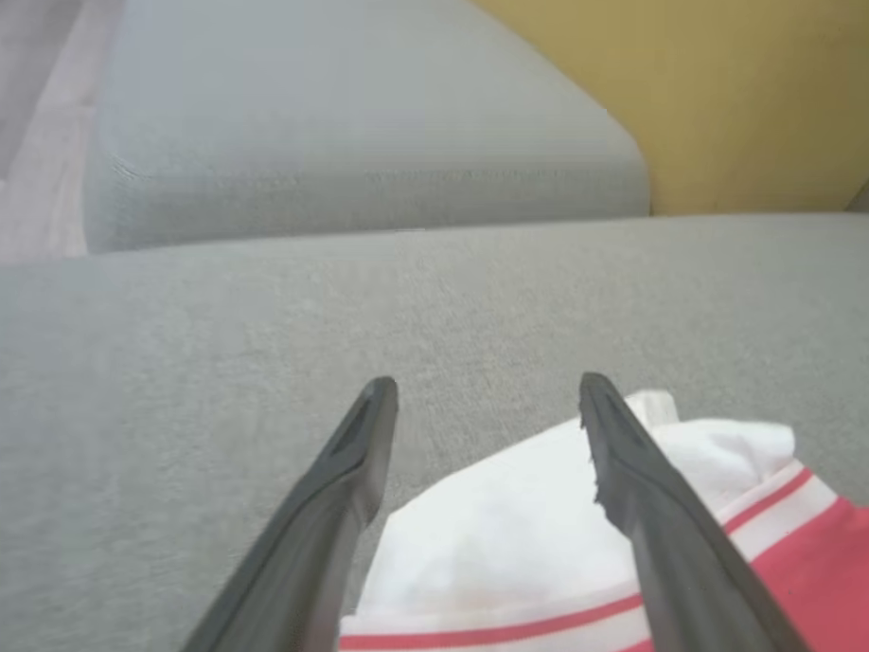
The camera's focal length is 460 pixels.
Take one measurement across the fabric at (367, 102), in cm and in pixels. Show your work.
Actual size ~ 47.9 cm
Opposite edges: (96, 121), (578, 89)
Size in pixels = sqrt((578 - 96)**2 + (121 - 89)**2) = 483 px
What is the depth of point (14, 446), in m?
0.14
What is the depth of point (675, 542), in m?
0.07
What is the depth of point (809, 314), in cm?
27.2
